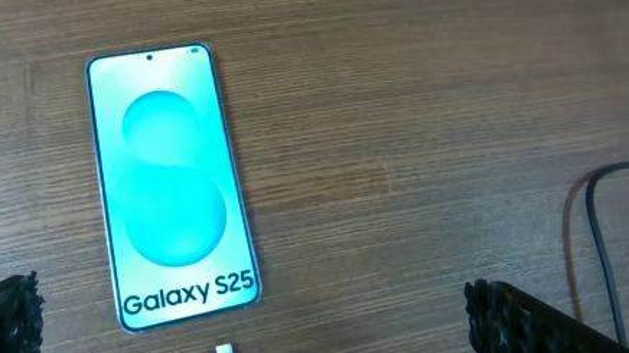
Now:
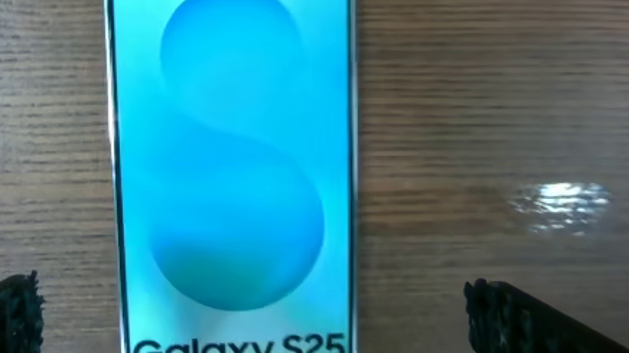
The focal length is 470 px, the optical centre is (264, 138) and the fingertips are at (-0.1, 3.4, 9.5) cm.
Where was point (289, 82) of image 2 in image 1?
[193, 135]
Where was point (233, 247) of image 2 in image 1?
[176, 227]
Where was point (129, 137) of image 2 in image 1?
[109, 175]
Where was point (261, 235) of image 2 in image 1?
[191, 218]
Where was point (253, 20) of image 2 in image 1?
[169, 106]
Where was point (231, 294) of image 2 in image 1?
[179, 256]
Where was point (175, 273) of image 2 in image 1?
[144, 249]
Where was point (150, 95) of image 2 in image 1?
[119, 152]
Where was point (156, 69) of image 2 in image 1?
[121, 138]
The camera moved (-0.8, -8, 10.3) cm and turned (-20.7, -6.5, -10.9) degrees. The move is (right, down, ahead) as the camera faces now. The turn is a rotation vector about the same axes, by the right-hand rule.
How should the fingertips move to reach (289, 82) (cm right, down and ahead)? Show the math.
In image 1: (193, 135)
Lens distortion: small
Corrected for the turn = (193, 135) rotated by (20.7, 6.5, 10.9) degrees = (263, -51)
Shift in y = -51 - 82 = -133 px
Pixels from centre = -51 - 138 = -189 px
Depth = (focal length · move down - pixels from centre · move ahead) / shift = (470 · (-8) - (-189) · 10.3) / (-133) = (-3760 - (-1946.7)) / (-133) = -1813.3 / (-133) = 13.6 cm
Right of the camera = (x - centre x) · depth / focal length = (289 - 264) · 13.6 / 470 = 0.7 cm
Down from the camera = (y - centre y) · depth / focal length = (82 - 138) · 13.6 / 470 = -1.6 cm
Offset = (right, down, depth) - fingertips = (0.7, -1.6, 13.6) - (-0.1, 3.4, 9.5) = (0.8, -5.0, 4.1) cm
Between the fingers? no
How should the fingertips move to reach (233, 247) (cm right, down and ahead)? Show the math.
In image 1: (176, 227)
Lens distortion: small
Corrected for the turn = (176, 227) rotated by (20.7, 6.5, 10.9) degrees = (232, 43)
Shift in y = 43 - 247 = -204 px
Pixels from centre = 43 - 138 = -95 px
Depth = (focal length · move down - pixels from centre · move ahead) / shift = (470 · (-8) - (-95) · 10.3) / (-204) = (-3760 - (-978.5)) / (-204) = -2781.5 / (-204) = 13.6 cm
Right of the camera = (x - centre x) · depth / focal length = (233 - 264) · 13.6 / 470 = -0.9 cm
Down from the camera = (y - centre y) · depth / focal length = (247 - 138) · 13.6 / 470 = 3.2 cm
Offset = (right, down, depth) - fingertips = (-0.9, 3.2, 13.6) - (-0.1, 3.4, 9.5) = (-0.8, -0.2, 4.1) cm
Between the fingers? no
